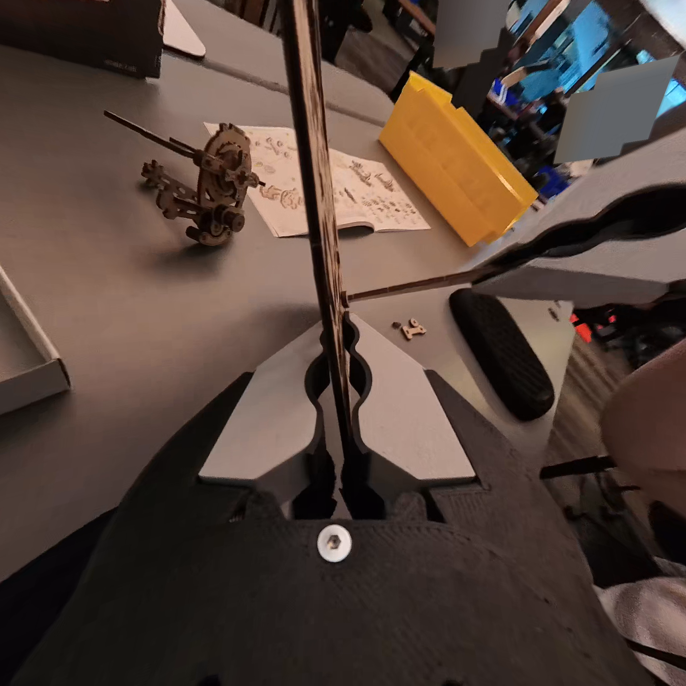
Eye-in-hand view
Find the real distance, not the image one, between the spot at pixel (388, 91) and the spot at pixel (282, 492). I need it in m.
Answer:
5.061 m.
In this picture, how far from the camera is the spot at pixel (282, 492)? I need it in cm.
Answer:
6.9 cm.
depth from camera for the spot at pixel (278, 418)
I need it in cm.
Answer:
7.9 cm.
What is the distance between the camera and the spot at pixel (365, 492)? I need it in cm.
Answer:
18.1 cm.
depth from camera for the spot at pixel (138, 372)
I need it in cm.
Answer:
15.0 cm.
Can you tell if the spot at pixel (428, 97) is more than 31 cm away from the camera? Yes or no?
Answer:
Yes.
